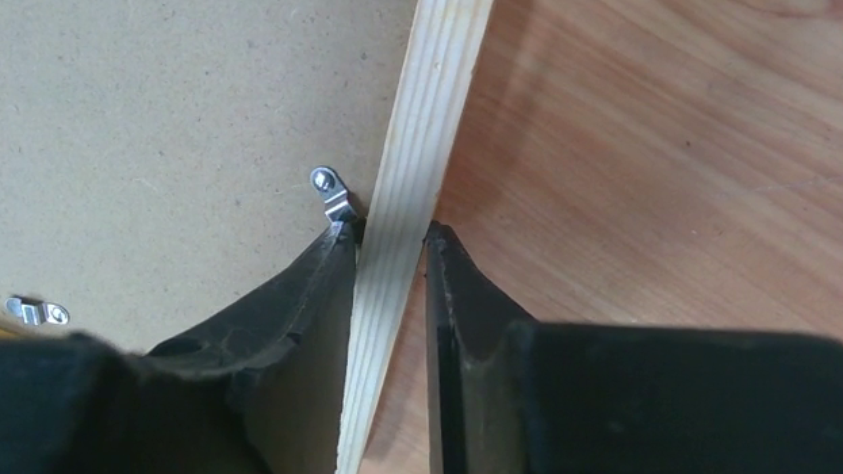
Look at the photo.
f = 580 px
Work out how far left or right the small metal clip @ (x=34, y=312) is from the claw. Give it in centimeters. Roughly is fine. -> Approximately 12 centimeters to the left.
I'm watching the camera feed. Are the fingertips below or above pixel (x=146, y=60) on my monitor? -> In the photo, the fingertips are below pixel (x=146, y=60).
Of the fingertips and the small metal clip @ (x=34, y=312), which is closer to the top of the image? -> The fingertips are nearer the top of the image than the small metal clip @ (x=34, y=312).
